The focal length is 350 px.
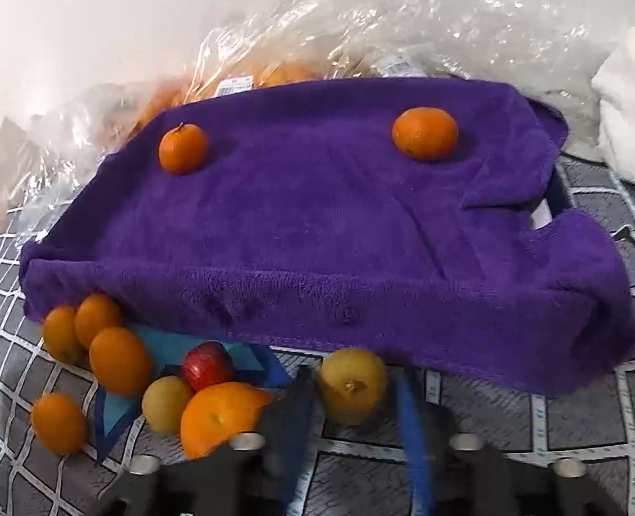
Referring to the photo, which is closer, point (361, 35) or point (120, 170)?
point (120, 170)

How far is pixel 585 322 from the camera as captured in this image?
8.8 centimetres

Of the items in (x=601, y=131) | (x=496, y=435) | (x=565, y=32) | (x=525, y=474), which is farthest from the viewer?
(x=565, y=32)

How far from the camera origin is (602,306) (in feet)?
0.282

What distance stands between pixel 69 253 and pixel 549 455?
0.305 meters

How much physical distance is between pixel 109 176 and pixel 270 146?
0.144 metres

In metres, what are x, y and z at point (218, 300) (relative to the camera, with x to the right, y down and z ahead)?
(-0.041, 0.017, 0.137)

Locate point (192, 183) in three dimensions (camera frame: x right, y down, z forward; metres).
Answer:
(-0.097, -0.058, 0.251)

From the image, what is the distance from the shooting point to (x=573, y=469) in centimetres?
5.3

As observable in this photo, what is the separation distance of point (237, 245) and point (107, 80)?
489 millimetres

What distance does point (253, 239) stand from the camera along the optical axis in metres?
0.192

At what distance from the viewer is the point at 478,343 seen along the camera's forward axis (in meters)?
0.108

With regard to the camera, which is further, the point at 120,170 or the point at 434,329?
the point at 120,170

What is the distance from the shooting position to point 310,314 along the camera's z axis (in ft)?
0.416

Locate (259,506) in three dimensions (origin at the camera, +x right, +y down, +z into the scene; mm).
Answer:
(-15, 55, 63)

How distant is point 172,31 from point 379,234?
426mm

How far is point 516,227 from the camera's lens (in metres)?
0.151

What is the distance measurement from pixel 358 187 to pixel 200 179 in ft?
0.412

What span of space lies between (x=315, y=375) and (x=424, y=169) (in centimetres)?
14.6

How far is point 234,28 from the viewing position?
0.332 meters

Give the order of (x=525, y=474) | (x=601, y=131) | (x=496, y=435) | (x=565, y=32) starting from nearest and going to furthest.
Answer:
(x=525, y=474)
(x=496, y=435)
(x=601, y=131)
(x=565, y=32)

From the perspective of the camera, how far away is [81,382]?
156 millimetres

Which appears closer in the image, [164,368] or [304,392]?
[304,392]
